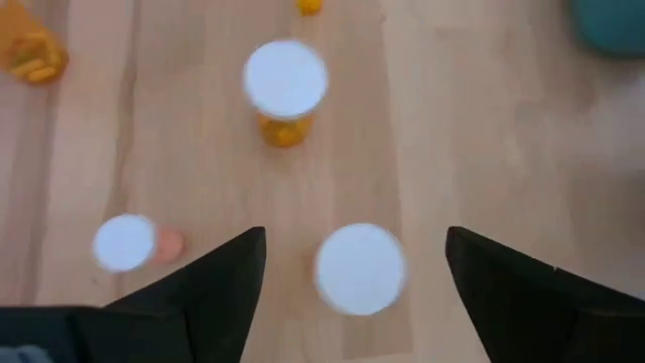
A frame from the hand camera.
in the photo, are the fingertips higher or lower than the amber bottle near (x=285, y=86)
lower

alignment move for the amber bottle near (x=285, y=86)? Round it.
left 3 cm, up 4 cm

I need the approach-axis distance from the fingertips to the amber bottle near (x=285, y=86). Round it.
9 cm

